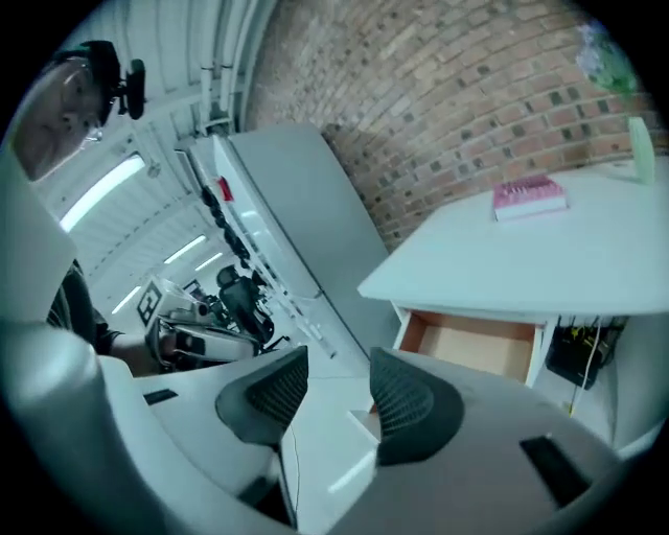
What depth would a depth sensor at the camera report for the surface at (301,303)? around 100.4 cm
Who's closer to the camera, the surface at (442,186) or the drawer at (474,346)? the drawer at (474,346)
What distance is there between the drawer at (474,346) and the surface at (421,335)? around 15.0 cm
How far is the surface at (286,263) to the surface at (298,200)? around 31.0 cm
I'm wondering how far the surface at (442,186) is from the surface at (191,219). around 453.5 cm
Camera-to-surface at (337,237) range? around 81.2 cm
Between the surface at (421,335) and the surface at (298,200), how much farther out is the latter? around 29.5 cm
